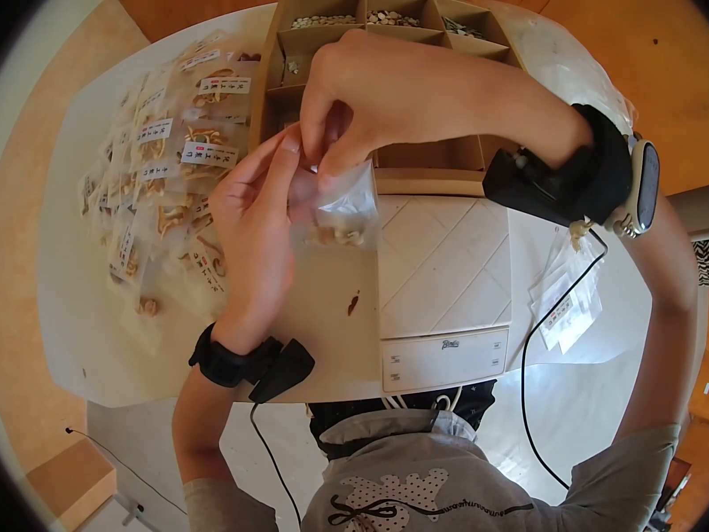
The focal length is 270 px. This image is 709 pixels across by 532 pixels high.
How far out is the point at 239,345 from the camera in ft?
0.565

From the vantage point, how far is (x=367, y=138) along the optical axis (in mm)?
124

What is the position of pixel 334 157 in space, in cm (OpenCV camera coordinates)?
(-1.2, -6.1, 14.6)

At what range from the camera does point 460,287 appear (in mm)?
226

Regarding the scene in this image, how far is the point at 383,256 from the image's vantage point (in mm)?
223

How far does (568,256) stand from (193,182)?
0.406 metres

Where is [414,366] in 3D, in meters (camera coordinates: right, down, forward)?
(0.053, 0.090, 0.228)

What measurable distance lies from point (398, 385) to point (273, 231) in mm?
173

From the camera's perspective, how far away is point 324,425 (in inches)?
15.66

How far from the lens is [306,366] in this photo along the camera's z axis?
0.211 meters

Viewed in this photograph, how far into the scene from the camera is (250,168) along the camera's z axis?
0.519ft

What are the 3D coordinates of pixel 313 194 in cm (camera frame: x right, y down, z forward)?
(-2.9, -4.9, 18.4)

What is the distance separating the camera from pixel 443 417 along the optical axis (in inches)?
13.93

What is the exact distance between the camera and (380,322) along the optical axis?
0.224m

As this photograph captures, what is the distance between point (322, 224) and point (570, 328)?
319 millimetres
